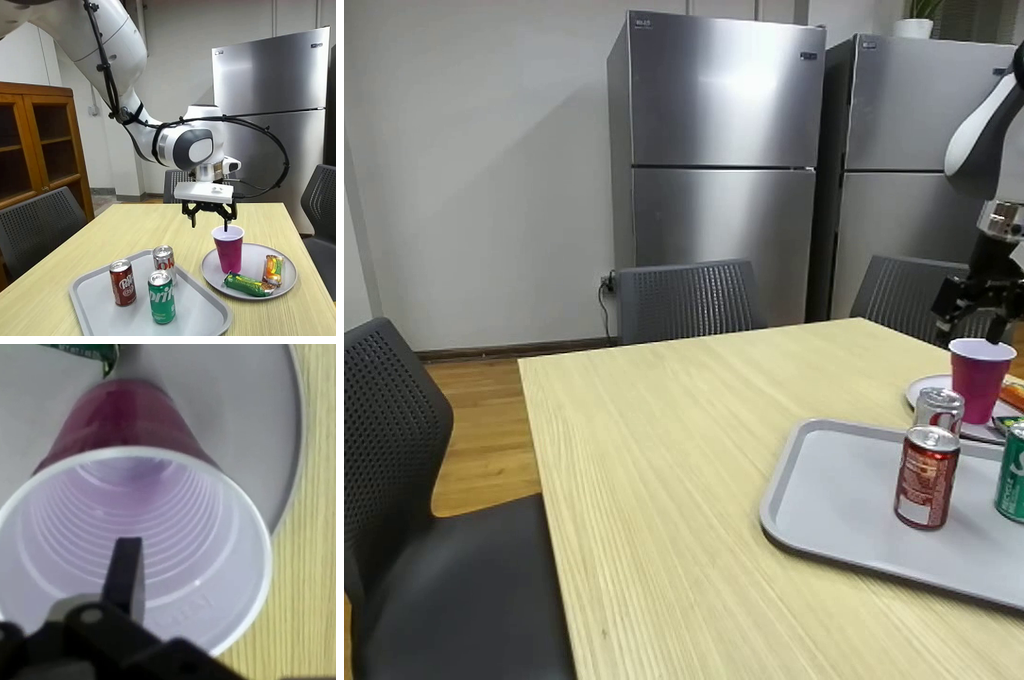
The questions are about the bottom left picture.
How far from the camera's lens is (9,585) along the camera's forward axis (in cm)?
19.0

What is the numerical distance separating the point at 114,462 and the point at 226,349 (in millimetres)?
80

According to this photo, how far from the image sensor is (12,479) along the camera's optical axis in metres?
0.295

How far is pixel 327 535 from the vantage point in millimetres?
322

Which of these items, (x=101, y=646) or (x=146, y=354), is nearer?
(x=101, y=646)

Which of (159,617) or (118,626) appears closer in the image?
(118,626)

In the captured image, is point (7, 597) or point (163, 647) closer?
point (163, 647)

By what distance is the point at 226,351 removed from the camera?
262 millimetres

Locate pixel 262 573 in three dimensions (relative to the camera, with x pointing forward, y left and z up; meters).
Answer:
(0.189, -0.032, -0.020)

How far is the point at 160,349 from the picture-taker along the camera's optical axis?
0.862 feet

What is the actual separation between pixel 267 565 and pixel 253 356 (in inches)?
4.64

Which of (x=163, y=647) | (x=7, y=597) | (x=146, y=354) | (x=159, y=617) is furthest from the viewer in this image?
(x=146, y=354)

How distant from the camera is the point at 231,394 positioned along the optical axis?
0.898 ft

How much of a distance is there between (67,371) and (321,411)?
0.127 meters

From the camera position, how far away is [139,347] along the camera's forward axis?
0.262 meters

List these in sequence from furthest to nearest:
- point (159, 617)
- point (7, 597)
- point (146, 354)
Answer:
1. point (146, 354)
2. point (159, 617)
3. point (7, 597)

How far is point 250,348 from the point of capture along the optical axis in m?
0.260

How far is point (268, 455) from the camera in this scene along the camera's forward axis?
0.947ft

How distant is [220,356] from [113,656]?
0.631 feet

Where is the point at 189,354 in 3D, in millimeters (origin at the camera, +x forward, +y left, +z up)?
(264, -10, 74)

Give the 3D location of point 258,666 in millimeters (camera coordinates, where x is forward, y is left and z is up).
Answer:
(374, -60, -102)

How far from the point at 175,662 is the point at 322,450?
0.223 m
